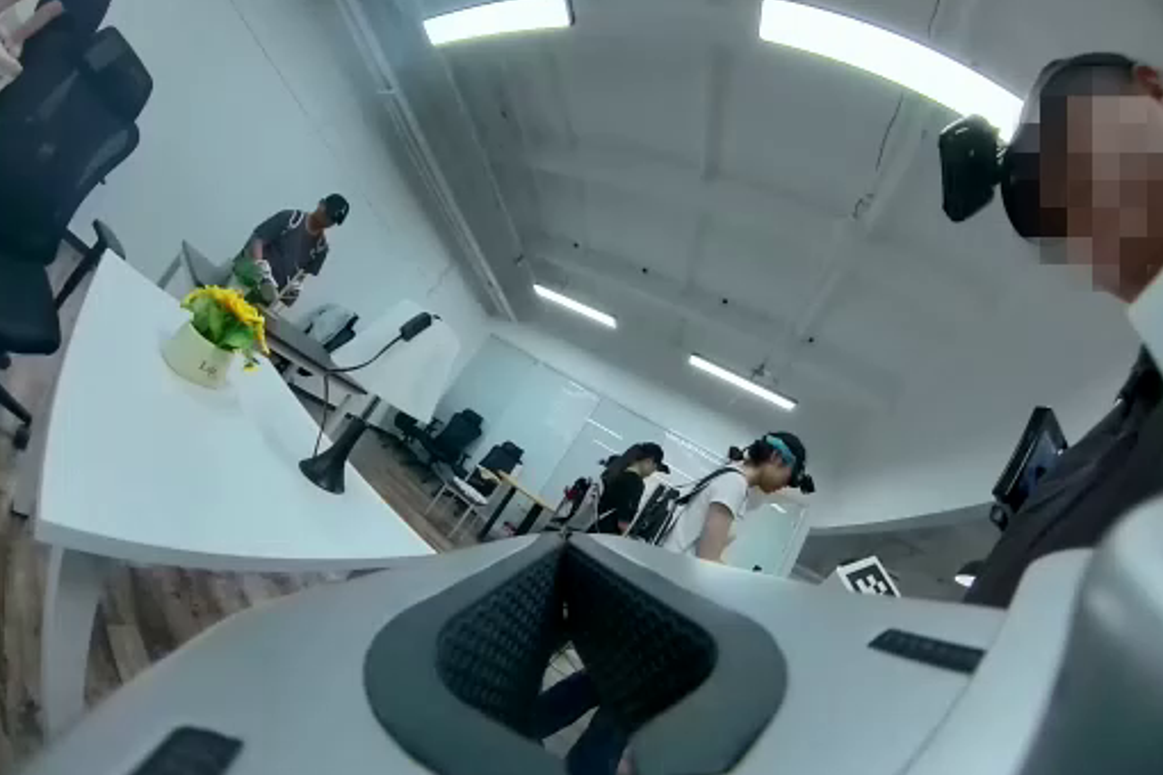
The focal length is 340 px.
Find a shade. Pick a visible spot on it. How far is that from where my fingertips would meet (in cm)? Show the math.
Where the fingertips would meet: at (582, 517), depth ≈ 11.0 cm
Shade: at (409, 377), depth ≈ 56.2 cm
Ahead = object depth - fingertip depth = 56.2 - 11.0 = 45.2 cm
Right of the fingertips ≈ -26.4 cm
Down from the fingertips ≈ -2.3 cm
Total distance = √(ahead² + right² + down²) = √(45.2² + (-26.4)² + (-2.3)²) = 52.4 cm
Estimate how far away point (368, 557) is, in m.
0.45
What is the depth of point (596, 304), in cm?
528.6
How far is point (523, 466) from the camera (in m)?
4.59
